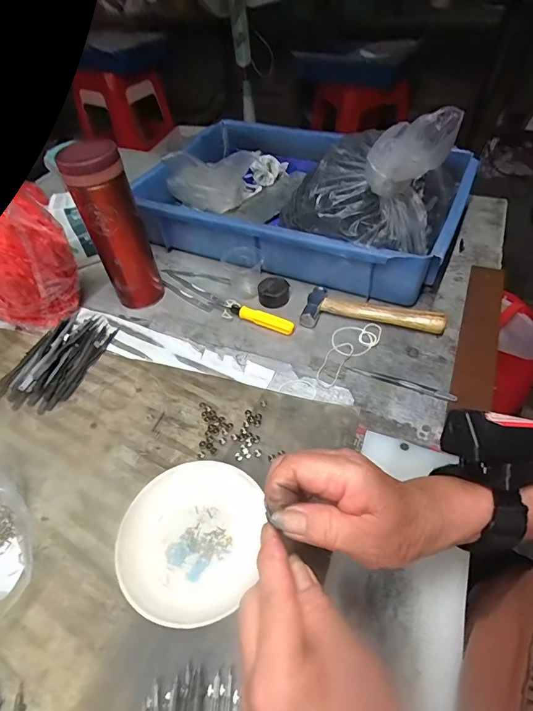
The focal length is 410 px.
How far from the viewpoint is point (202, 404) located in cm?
41.7

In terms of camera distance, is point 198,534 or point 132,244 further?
point 132,244

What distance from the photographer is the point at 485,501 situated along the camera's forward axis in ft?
0.841

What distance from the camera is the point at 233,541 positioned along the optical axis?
32.4 centimetres

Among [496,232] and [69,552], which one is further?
[496,232]

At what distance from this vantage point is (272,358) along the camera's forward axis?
0.461 metres

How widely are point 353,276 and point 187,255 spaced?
0.250 m

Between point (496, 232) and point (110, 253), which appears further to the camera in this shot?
point (496, 232)

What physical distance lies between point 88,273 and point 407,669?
1.807 feet

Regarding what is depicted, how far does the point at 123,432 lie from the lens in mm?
404

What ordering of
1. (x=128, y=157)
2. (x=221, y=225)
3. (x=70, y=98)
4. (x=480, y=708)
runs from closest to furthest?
(x=480, y=708) < (x=221, y=225) < (x=128, y=157) < (x=70, y=98)

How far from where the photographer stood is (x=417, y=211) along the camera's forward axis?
0.449 metres

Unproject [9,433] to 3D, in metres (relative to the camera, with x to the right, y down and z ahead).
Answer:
(-0.257, 0.078, 0.414)

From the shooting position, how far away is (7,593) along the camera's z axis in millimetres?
313

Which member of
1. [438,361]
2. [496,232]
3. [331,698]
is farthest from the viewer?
[496,232]

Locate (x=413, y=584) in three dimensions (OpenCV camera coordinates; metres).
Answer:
(0.104, 0.161, 0.290)

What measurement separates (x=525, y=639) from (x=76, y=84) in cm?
241.2

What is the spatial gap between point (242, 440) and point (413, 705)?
220 millimetres

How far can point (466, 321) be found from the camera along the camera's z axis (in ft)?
1.754

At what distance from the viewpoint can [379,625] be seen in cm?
27.5

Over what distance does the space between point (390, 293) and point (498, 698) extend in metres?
0.381

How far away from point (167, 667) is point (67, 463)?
19.4 centimetres

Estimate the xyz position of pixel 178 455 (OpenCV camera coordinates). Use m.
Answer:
(-0.082, 0.093, 0.384)
